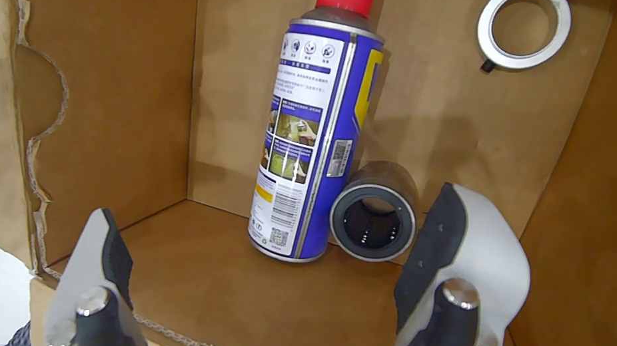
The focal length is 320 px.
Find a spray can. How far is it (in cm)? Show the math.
Pixel: (317, 132)
Edges: (272, 100), (366, 120)
Size in the image = √((366 − 272)² + (120 − 100)²) = 96 px
Actual size ≈ 6.2 cm
Distance = focal length × actual size / size in the image = 320 × 6.2 / 96 = 20.7 cm
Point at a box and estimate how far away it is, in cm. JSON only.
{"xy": [98, 52], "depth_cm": 19.3}
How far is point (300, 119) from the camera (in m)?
0.195
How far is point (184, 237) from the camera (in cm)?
25.8
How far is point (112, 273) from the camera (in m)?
0.094
